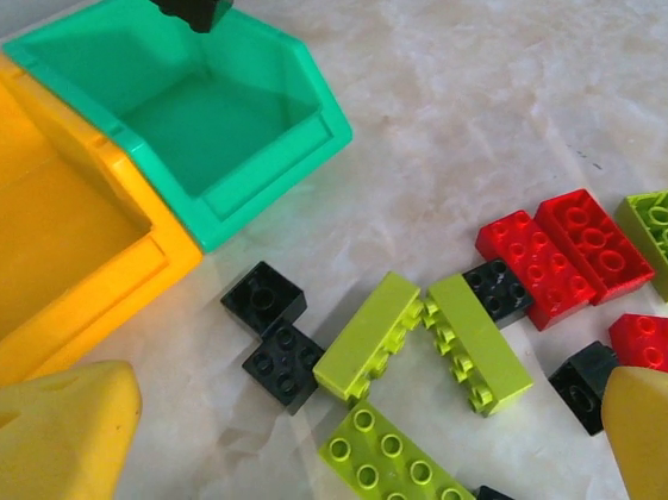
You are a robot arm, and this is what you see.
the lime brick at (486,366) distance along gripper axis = 9.3 centimetres
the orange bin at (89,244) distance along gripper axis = 18.1 centimetres
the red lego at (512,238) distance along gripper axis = 16.6 centimetres
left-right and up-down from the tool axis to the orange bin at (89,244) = 17.3 centimetres left, then 6.9 centimetres down
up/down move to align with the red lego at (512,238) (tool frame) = 5.6 centimetres down
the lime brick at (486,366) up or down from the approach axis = down
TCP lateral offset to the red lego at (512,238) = 8.1 centimetres right
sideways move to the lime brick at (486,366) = 5.3 centimetres right
